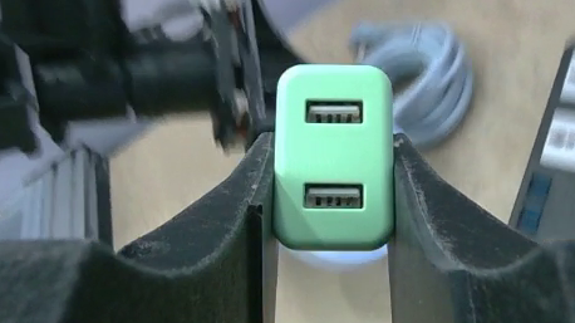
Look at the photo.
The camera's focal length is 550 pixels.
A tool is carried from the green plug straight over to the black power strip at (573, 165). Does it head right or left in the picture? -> right
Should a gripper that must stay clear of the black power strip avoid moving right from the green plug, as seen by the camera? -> yes
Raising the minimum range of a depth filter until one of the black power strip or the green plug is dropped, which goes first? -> the green plug
